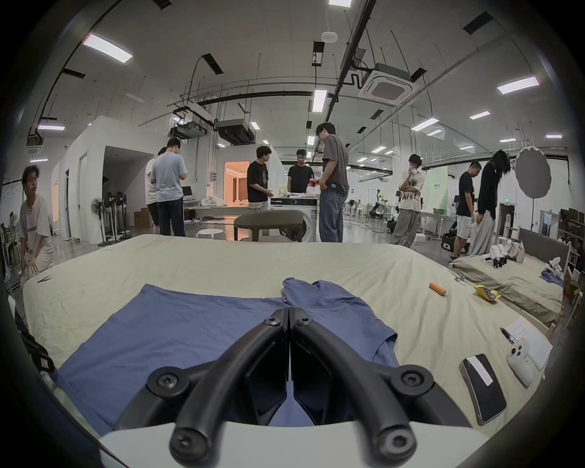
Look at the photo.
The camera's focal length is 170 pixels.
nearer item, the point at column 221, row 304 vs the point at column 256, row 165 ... the point at column 221, row 304
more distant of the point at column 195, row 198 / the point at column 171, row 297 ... the point at column 195, row 198
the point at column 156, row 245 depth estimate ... 830 mm
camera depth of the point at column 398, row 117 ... 5331 mm
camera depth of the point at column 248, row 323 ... 350 mm
